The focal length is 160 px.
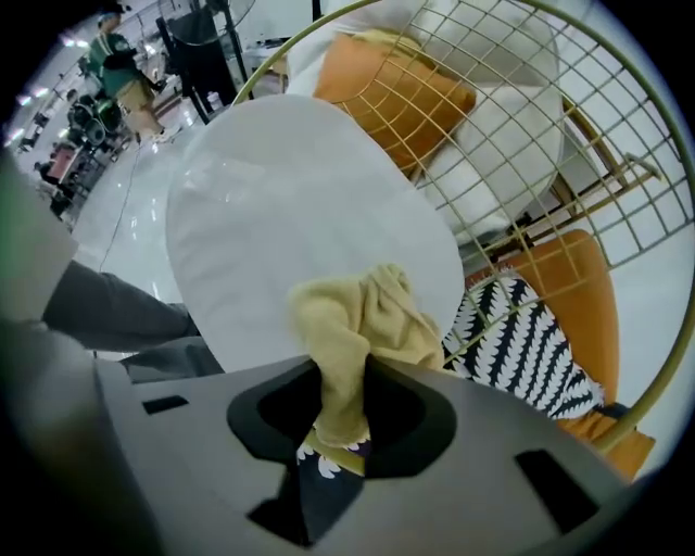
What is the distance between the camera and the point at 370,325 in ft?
0.32

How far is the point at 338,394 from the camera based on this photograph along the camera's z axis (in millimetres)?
84

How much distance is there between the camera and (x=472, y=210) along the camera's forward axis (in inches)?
13.07

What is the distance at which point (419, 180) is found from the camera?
1.516ft

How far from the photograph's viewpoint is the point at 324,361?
0.274 ft

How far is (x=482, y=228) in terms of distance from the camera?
335 millimetres

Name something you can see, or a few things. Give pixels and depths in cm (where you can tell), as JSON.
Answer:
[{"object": "yellow cloth", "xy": [364, 320], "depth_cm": 9.9}, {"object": "wire chair", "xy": [510, 142]}]
